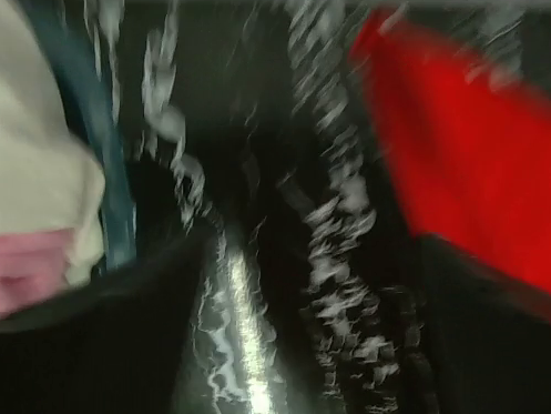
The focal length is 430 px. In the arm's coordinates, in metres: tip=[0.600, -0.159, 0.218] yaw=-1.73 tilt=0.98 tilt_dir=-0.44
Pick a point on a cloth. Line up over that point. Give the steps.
Cloth: at (33, 183)
Going straight down, the gripper lands at: (222, 221)
Offset right in the picture ≈ -0.096 m
Offset up in the picture ≈ 0.019 m
Picture right, in the arm's axes = (cos(yaw), sin(yaw)) = (cos(-1.73), sin(-1.73)) = (-0.159, -0.987)
Picture up, in the arm's axes = (-sin(yaw), cos(yaw)) = (0.987, -0.159)
Move = offset right × picture right + offset up × picture up = -0.096 × (-0.159, -0.987) + 0.019 × (0.987, -0.159) = (0.034, 0.092) m
Target = tip + move = (0.600, -0.159) + (0.034, 0.092) = (0.634, -0.067) m
Length of the move = √(0.034² + 0.092²) = 0.098 m
Lined up before the move (within 0.02 m)? 0.098 ≥ 0.02, so no
